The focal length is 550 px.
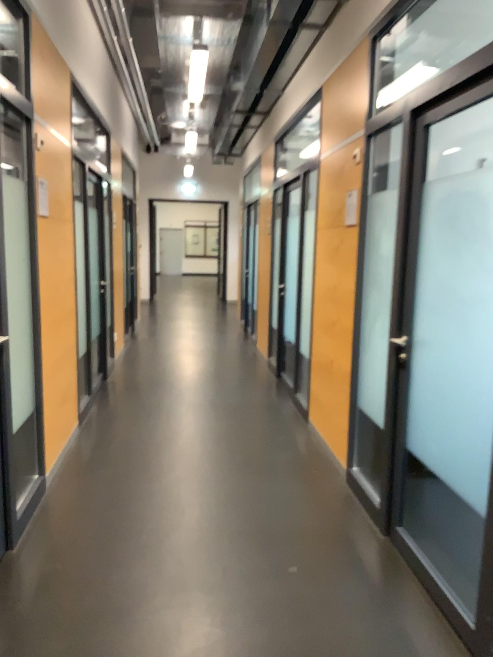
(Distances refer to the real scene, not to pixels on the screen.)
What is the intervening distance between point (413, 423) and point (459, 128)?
2147mm

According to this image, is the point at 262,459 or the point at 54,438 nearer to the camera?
the point at 54,438

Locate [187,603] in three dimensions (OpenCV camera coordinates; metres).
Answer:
(-0.24, 1.12, 2.24)

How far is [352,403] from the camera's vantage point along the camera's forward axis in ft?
10.9

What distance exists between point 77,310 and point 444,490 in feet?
9.00

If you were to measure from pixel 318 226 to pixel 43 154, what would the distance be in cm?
178

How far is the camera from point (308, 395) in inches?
173

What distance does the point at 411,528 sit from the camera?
9.77ft

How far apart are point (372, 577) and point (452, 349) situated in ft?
3.60

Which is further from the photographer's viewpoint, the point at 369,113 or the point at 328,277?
the point at 328,277

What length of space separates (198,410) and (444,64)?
3.18 metres

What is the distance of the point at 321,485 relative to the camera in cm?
342

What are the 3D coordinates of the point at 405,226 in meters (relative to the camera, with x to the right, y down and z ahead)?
(0.72, -0.46, 2.51)

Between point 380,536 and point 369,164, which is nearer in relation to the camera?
point 380,536

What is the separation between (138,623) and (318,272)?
2461 mm

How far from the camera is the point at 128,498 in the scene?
3.15 metres

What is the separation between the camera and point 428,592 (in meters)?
2.35

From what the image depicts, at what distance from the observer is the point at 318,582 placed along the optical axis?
2.41m

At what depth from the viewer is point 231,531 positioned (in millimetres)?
2818

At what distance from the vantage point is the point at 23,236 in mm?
2740

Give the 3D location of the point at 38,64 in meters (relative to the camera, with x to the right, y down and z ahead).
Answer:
(-1.13, -1.42, 3.01)

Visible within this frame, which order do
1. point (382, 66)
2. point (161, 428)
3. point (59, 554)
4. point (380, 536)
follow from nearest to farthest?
point (59, 554)
point (380, 536)
point (382, 66)
point (161, 428)

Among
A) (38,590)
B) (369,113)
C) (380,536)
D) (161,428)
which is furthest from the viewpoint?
(161,428)
